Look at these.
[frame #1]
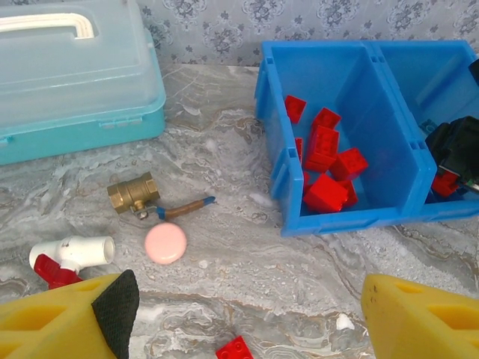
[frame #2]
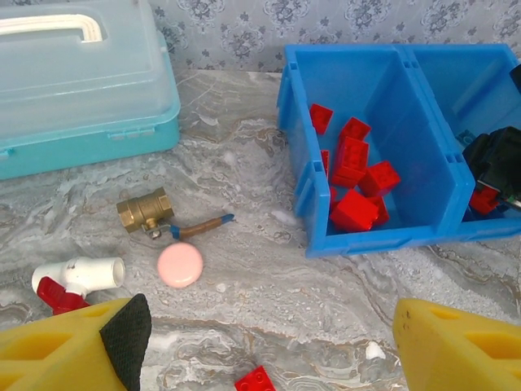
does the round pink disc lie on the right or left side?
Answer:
Left.
